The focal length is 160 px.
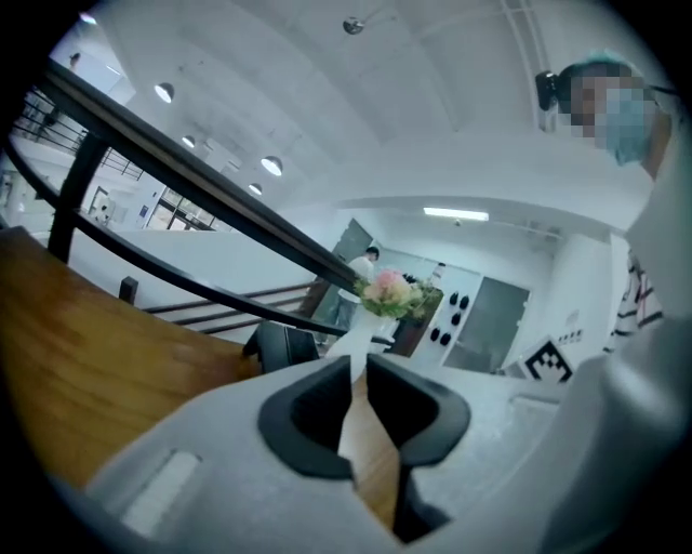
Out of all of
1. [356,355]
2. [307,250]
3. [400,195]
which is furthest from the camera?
[400,195]

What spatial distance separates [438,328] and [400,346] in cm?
254.7

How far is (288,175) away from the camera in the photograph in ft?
13.224

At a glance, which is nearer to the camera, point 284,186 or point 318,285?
point 318,285

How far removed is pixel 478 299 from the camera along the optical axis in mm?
2903

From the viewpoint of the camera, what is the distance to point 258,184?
4295mm

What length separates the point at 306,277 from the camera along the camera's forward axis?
2393mm

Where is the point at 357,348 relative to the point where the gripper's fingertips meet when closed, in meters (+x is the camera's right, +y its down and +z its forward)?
(0.011, 0.128, 0.277)

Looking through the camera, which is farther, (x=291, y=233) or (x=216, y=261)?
(x=216, y=261)

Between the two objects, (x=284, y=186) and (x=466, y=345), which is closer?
(x=466, y=345)

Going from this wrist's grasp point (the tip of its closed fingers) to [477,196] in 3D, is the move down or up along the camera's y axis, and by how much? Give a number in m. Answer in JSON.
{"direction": "up", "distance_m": 0.860}

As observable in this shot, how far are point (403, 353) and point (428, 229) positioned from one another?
3.523 m

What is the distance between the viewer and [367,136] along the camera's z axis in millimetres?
2827

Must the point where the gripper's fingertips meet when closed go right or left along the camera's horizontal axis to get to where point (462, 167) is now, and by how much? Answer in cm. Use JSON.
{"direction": "right", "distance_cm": 132.0}

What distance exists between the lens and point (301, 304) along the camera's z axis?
2.282m

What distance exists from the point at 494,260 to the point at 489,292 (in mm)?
700

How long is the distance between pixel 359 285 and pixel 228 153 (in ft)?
20.052

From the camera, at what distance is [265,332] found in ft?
0.972

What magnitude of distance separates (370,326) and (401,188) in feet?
7.117

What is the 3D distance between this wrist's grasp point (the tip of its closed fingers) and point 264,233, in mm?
423

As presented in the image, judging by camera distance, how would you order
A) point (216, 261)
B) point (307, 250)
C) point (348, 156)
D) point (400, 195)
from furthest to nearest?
point (348, 156)
point (400, 195)
point (216, 261)
point (307, 250)

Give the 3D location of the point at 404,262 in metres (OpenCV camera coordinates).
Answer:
(1.419, -0.359, 4.081)

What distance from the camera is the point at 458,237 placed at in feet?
10.985

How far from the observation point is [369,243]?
4.135 meters

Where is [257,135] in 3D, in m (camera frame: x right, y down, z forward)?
(-2.382, -3.642, 3.112)

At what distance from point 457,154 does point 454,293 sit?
2.722 metres

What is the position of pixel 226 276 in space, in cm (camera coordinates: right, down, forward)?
(-138.9, 0.2, 158.4)
